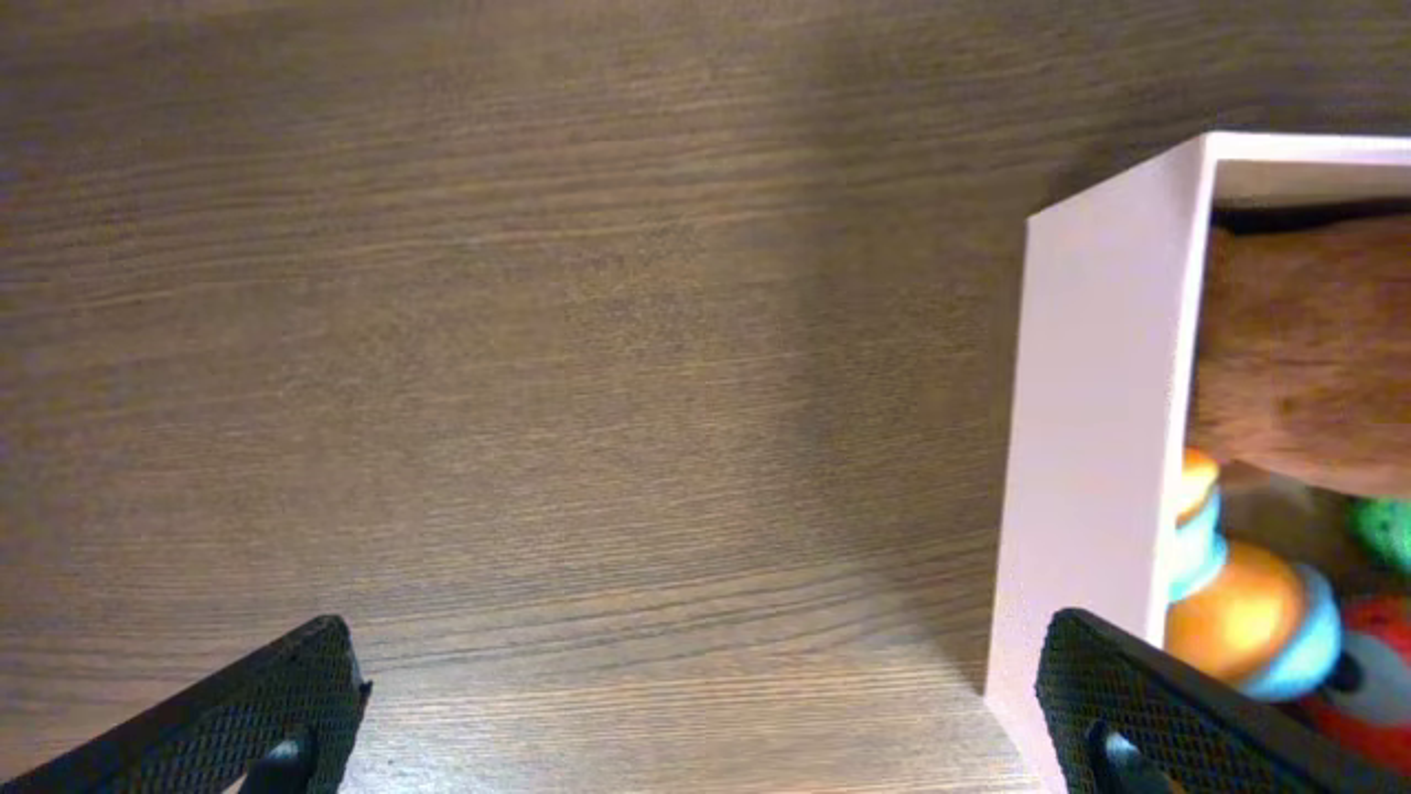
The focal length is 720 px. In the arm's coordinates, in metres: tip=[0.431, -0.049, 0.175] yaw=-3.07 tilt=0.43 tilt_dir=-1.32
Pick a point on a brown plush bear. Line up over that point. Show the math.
Brown plush bear: at (1301, 400)
Where the gripper would land: (743, 472)
Gap right in the picture ~ 0.153 m
Gap up in the picture ~ 0.032 m
Picture right, in the arm's axes = (cos(yaw), sin(yaw)) = (cos(-3.07), sin(-3.07)) = (-0.997, -0.072)
Picture up, in the arm's axes = (-sin(yaw), cos(yaw)) = (0.072, -0.997)
Move = gap right * picture right + gap up * picture up = 0.153 * (-0.997, -0.072) + 0.032 * (0.072, -0.997) = (-0.150, -0.043) m
Target = tip + move = (0.431, -0.049) + (-0.150, -0.043) = (0.281, -0.092) m
Length of the move = sqrt((-0.150)**2 + (-0.043)**2) = 0.156 m
Lined up before moving (within 0.02 m)? 0.156 >= 0.02, so no
